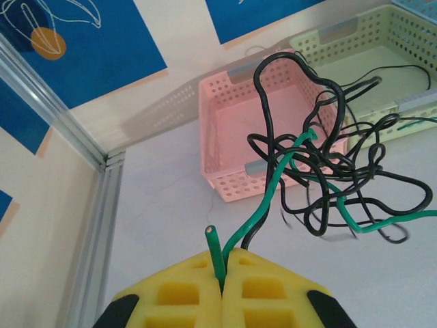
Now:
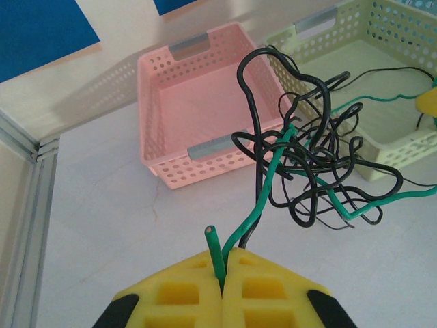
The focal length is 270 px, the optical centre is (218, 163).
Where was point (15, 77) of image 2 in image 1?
[95, 98]
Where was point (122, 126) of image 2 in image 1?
[181, 142]
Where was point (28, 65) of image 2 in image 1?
[106, 89]
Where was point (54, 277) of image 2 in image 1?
[118, 275]
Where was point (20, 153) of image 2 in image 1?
[92, 163]
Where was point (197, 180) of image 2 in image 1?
[251, 195]
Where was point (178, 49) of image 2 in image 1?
[235, 73]
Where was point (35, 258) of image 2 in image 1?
[101, 256]
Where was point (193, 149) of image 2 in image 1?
[249, 165]
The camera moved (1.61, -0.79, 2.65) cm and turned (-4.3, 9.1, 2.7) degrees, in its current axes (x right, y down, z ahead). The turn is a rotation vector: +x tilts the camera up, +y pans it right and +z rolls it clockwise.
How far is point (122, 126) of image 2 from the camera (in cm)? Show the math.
Same point in image 1: (181, 142)
Lens distortion: small
Without the rotation = (181, 142) rotated by (4.3, -9.1, -2.7) degrees = (134, 123)
Shift in x = 134 - 122 = 12 px
Pixels from centre = 134 - 218 = -84 px
Depth = (focal length · move right - pixels from centre · move ahead) / shift = (270 · 1.61 - (-84) · 2.65) / 12 = (434.7 - (-222.6)) / 12 = 657.3 / 12 = 54.8 cm
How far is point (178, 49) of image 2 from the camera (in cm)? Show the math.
Same point in image 1: (235, 73)
Lens distortion: small
Without the rotation = (235, 73) rotated by (4.3, -9.1, -2.7) degrees = (187, 50)
Shift in x = 187 - 178 = 9 px, too small to triangulate
Depth ≈ 52.4 cm
